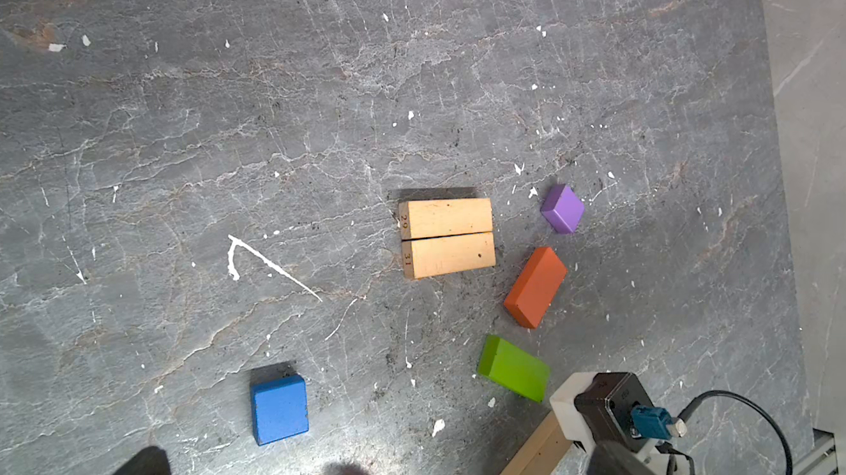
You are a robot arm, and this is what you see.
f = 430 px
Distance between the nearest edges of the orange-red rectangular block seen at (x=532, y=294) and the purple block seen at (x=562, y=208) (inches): 0.9
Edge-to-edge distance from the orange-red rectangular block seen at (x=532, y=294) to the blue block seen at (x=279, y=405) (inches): 6.8
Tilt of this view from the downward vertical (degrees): 33
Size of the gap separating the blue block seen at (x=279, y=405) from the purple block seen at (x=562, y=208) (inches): 9.5
